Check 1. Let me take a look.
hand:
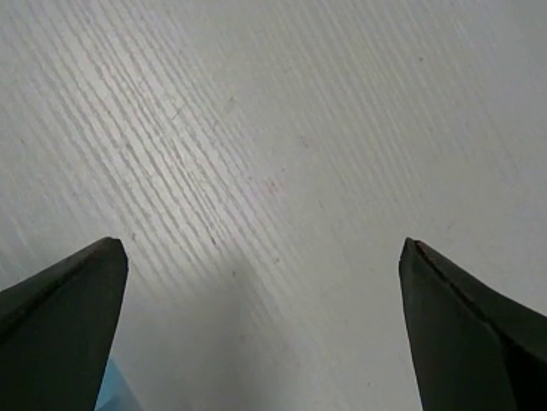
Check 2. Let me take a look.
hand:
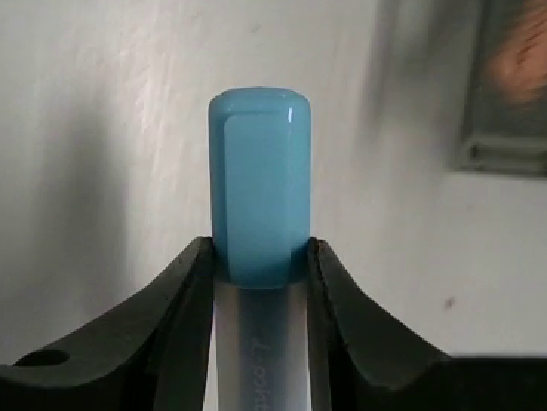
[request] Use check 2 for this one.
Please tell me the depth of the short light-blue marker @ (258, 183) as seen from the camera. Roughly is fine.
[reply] 13 centimeters
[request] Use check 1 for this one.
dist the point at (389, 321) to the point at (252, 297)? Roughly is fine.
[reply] 6 centimeters
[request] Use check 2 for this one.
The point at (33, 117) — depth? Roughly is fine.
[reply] 23 centimeters
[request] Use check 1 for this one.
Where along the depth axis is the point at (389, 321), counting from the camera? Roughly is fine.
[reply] 23 centimeters
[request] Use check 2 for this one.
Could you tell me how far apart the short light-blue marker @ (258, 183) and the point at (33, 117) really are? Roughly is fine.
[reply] 14 centimeters
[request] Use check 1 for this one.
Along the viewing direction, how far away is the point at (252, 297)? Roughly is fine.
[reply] 21 centimeters
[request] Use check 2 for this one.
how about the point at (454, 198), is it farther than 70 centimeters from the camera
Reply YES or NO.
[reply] NO
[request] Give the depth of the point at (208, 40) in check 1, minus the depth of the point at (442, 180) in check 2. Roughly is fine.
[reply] -10 centimeters
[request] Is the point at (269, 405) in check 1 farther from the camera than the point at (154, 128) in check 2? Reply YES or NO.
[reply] NO
